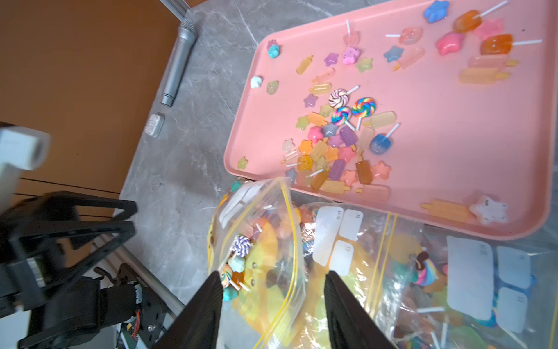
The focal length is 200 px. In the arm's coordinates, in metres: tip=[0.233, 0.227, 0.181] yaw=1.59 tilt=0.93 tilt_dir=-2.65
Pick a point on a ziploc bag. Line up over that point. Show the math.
Ziploc bag: at (262, 320)
Where the gripper would land: (335, 263)
Offset right in the picture ≈ -0.088 m
Offset up in the picture ≈ -0.060 m
Picture right, in the arm's axes = (cos(yaw), sin(yaw)) = (cos(1.59), sin(1.59)) = (-0.019, 1.000)
Picture up, in the arm's axes = (-sin(yaw), cos(yaw)) = (-1.000, -0.019)
Move = offset right × picture right + offset up × picture up = -0.088 × (-0.019, 1.000) + (-0.060) × (-1.000, -0.019) = (0.062, -0.087) m
New position = tip + move = (0.233, 0.227) + (0.062, -0.087) = (0.295, 0.140) m
Distance to move = √(0.062² + (-0.087)²) = 0.107 m
Already lined up (within 0.02 m)? 0.107 ≥ 0.02, so no
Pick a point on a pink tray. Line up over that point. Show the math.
Pink tray: at (473, 138)
Where the gripper would land: (335, 263)
Offset right in the picture ≈ 0.134 m
Offset up in the picture ≈ 0.110 m
Picture right, in the arm's axes = (cos(yaw), sin(yaw)) = (cos(1.59), sin(1.59)) = (-0.019, 1.000)
Picture up, in the arm's axes = (-sin(yaw), cos(yaw)) = (-1.000, -0.019)
Move = offset right × picture right + offset up × picture up = 0.134 × (-0.019, 1.000) + 0.110 × (-1.000, -0.019) = (-0.113, 0.132) m
New position = tip + move = (0.233, 0.227) + (-0.113, 0.132) = (0.120, 0.359) m
Distance to move = √((-0.113)² + 0.132²) = 0.174 m
Already lined up (within 0.02 m)? 0.174 ≥ 0.02, so no
